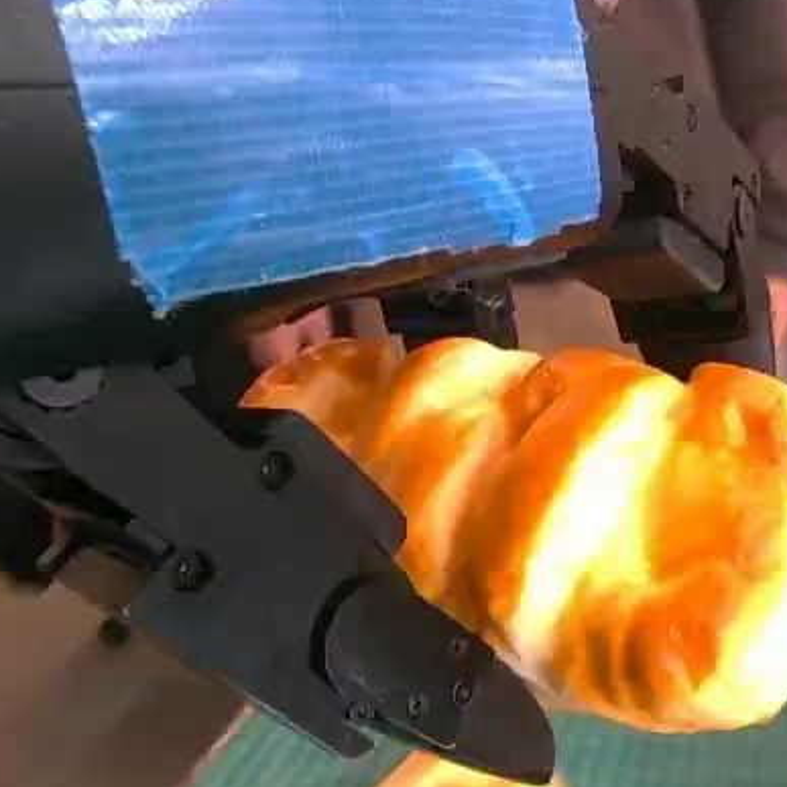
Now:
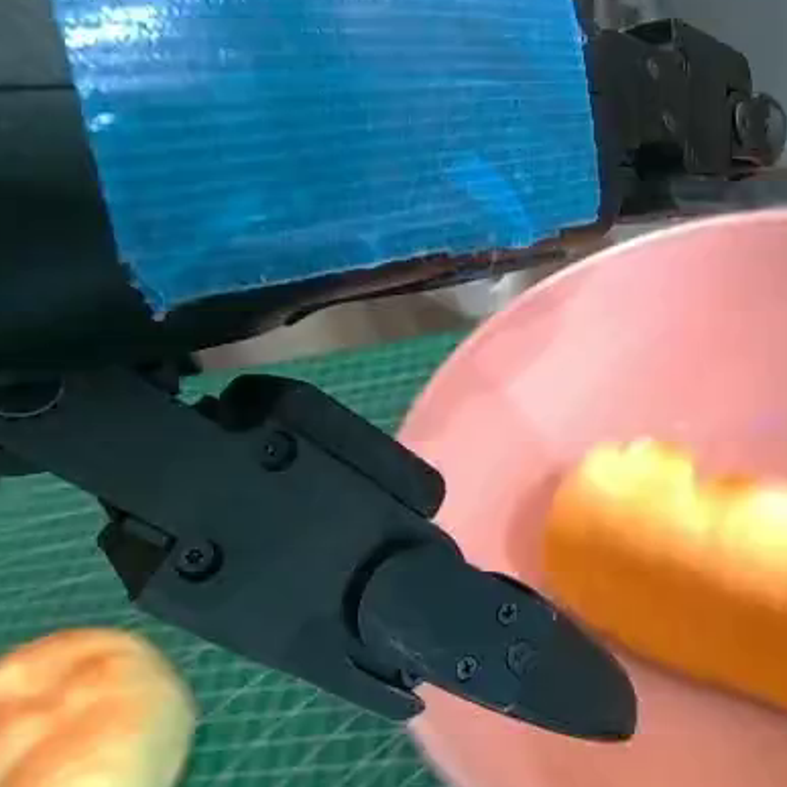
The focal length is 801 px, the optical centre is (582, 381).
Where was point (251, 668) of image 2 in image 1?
out of view
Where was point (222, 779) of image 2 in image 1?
out of view
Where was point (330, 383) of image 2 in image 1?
hidden
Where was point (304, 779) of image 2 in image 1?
out of view
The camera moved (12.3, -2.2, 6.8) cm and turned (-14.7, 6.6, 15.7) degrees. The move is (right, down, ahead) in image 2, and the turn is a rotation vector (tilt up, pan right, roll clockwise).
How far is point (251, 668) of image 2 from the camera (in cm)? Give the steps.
In image 1: out of view, so can't triangulate
Depth by eye: about 29.0 cm
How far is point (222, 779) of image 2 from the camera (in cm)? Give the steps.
In image 1: out of view, so can't triangulate
Depth by eye: about 26.1 cm
